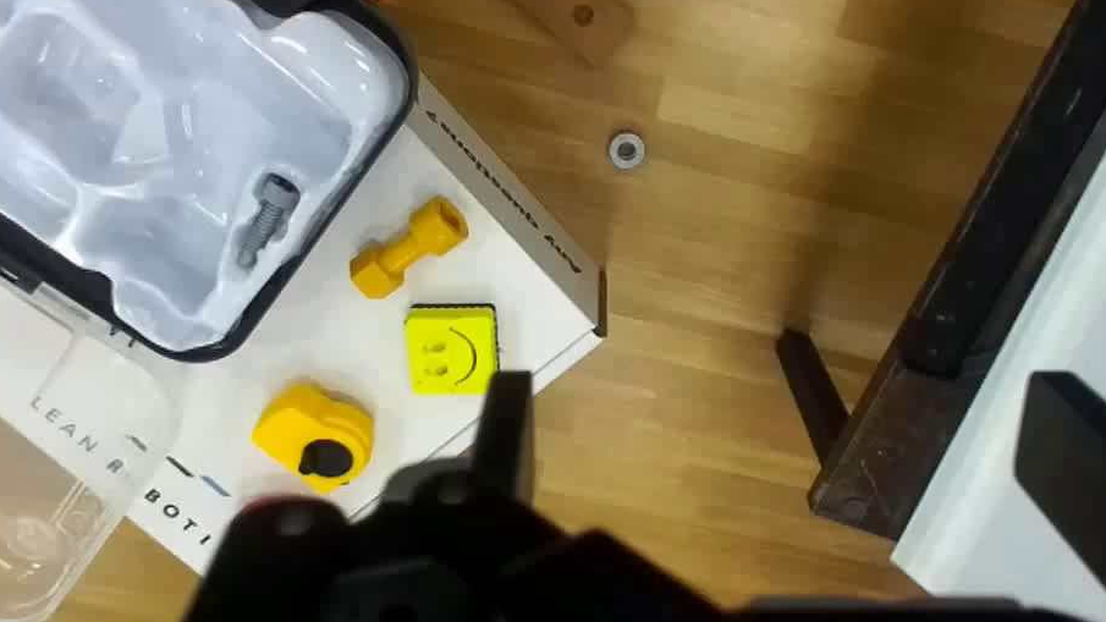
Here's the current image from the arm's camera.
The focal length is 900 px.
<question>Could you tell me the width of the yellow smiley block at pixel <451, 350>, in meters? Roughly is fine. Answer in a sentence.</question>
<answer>For the yellow smiley block at pixel <451, 350>, the width is 0.05 m.</answer>
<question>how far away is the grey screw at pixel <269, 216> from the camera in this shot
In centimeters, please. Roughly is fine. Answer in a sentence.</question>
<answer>Measured from the camera, the grey screw at pixel <269, 216> is 48 cm away.</answer>
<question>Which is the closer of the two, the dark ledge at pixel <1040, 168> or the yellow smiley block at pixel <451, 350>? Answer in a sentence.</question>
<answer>Of the dark ledge at pixel <1040, 168> and the yellow smiley block at pixel <451, 350>, the one in front from the camera's view is the dark ledge.</answer>
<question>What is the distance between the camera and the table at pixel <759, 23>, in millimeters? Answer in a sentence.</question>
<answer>The distance between the lens and the table at pixel <759, 23> is 579 mm.</answer>
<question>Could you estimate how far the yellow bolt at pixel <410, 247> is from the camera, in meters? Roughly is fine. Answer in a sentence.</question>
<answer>In camera coordinates, the yellow bolt at pixel <410, 247> has a depth of 0.50 m.</answer>
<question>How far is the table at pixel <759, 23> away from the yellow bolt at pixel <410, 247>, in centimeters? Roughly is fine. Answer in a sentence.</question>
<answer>In the real scene, the table at pixel <759, 23> and the yellow bolt at pixel <410, 247> are separated by 27 cm, point to point.</answer>
